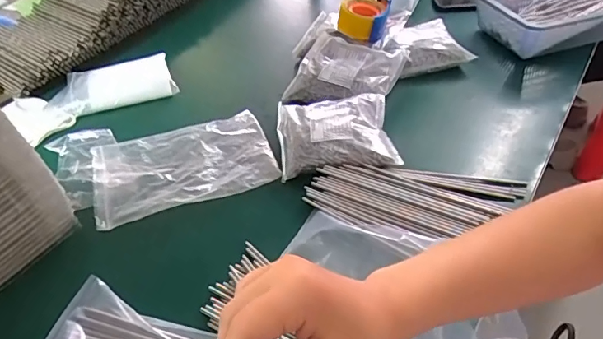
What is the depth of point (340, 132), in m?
0.80
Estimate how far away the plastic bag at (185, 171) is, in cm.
79.8
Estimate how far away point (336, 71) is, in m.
0.91
